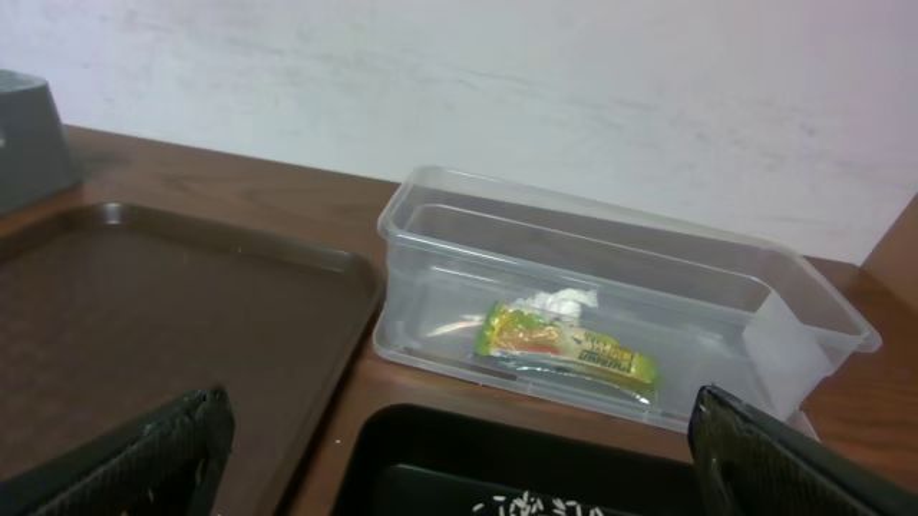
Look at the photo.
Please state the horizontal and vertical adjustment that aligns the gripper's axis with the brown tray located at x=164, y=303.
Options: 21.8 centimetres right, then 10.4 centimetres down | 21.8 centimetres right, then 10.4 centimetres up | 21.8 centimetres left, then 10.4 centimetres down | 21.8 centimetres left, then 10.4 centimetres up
21.8 centimetres left, then 10.4 centimetres down
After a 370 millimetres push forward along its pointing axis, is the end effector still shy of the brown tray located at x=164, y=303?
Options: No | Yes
No
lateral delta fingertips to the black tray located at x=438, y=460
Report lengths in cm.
1.0 centimetres left
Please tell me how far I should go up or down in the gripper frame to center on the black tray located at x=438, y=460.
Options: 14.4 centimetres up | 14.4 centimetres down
14.4 centimetres down
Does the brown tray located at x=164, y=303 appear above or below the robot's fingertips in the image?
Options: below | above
above
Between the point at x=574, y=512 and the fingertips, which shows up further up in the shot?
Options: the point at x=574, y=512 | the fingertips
the fingertips
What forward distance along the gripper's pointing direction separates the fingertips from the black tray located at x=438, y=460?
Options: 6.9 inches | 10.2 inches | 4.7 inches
4.7 inches
